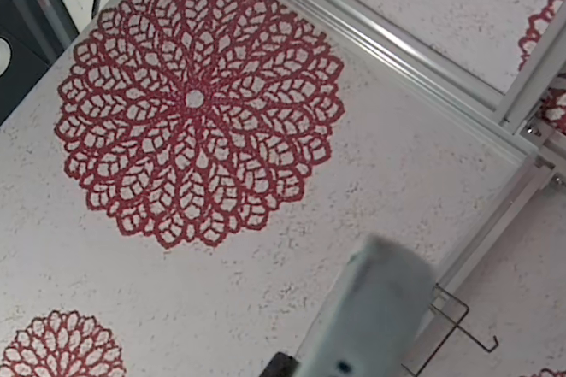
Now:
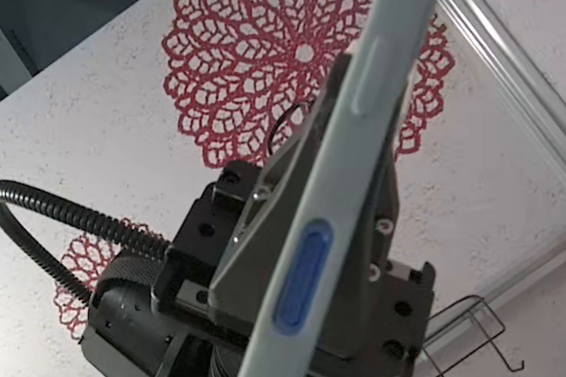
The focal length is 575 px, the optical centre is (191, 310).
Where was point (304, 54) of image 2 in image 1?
[195, 99]
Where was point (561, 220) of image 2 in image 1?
[495, 182]
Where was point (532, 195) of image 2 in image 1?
[458, 166]
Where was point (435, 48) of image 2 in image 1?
[320, 56]
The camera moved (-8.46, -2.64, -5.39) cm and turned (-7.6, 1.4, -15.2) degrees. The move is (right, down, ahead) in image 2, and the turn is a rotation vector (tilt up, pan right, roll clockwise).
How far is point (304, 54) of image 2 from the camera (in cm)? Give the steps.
In image 1: (195, 99)
Lens distortion: small, but non-square pixels can throw off triangulation
Depth by eye ≈ 76.7 cm
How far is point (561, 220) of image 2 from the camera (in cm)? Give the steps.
In image 1: (495, 182)
Lens distortion: small, but non-square pixels can throw off triangulation
Depth by eye ≈ 70.7 cm
